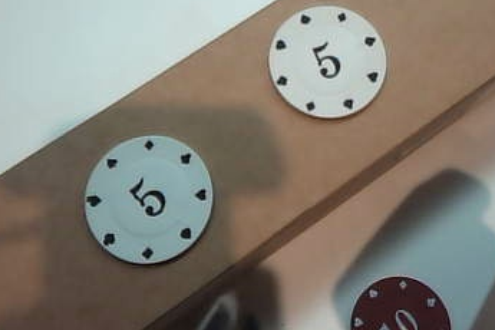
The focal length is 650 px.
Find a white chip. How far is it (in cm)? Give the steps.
Position in the image: (148, 197)
Edge pixels: (85, 199), (211, 199)
Size in pixels = 211 - 85 = 126 px
True size ≈ 3.8 cm
Distance = focal length × true size / size in pixels = 650 × 3.8 / 126 = 19.6 cm
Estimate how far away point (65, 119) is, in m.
0.274
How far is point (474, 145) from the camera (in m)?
0.276
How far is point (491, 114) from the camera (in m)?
0.280
